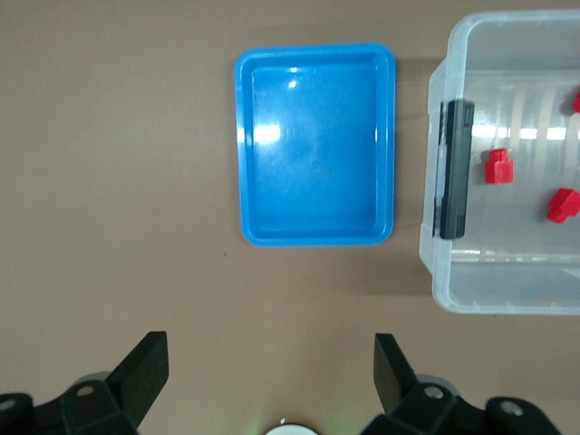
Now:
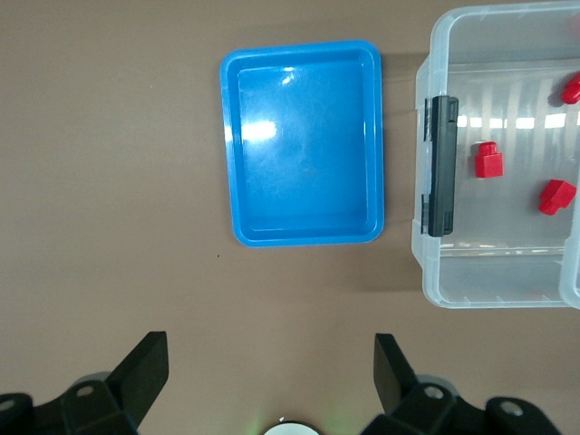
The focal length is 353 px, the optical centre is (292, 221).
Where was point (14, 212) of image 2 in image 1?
[22, 204]
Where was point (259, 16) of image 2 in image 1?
[275, 17]
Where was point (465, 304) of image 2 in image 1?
[474, 309]
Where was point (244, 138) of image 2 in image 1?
[255, 137]
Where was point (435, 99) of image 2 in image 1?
[451, 103]
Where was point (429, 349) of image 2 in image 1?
[433, 354]
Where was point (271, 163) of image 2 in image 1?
[282, 163]
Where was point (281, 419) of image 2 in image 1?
[282, 420]
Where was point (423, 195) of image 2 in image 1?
[436, 198]
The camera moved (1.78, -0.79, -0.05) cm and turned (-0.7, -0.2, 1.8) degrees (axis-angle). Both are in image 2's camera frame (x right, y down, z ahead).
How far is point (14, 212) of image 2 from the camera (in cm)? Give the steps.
Match in image 1: (22, 204)
Lens distortion: small
Without the rotation = (22, 204) rotated by (0.7, 0.2, -1.8) degrees = (23, 208)
Shift in x = 23 - 14 = 9 px, too small to triangulate
Depth ≈ 66.5 cm
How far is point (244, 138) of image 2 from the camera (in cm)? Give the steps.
Match in image 1: (255, 137)
Lens distortion: small
Without the rotation = (255, 137) rotated by (0.7, 0.2, -1.8) degrees = (253, 134)
Shift in x = 253 - 244 = 9 px, too small to triangulate
Depth ≈ 62.0 cm
